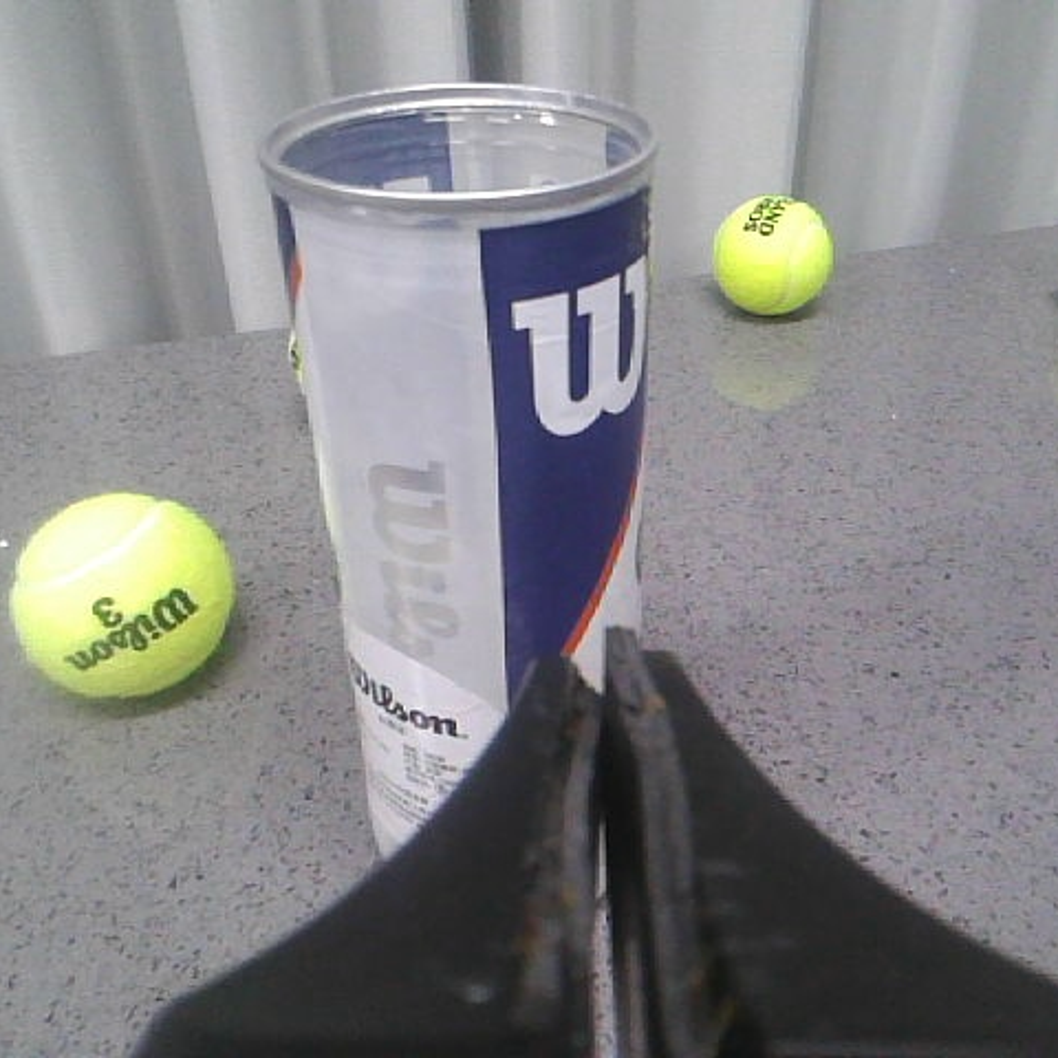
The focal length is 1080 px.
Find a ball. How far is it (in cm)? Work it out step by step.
Position in the image: (122, 589)
Edges: (121, 494), (121, 697)
Size in the image = 697 - 494 = 203 px
Physical size ≈ 6.5 cm
Depth = focal length * physical size / size in the image = 1080 * 6.5 / 203 = 34.6 cm
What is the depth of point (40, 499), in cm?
47.3
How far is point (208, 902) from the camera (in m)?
0.305
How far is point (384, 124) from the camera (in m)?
0.232
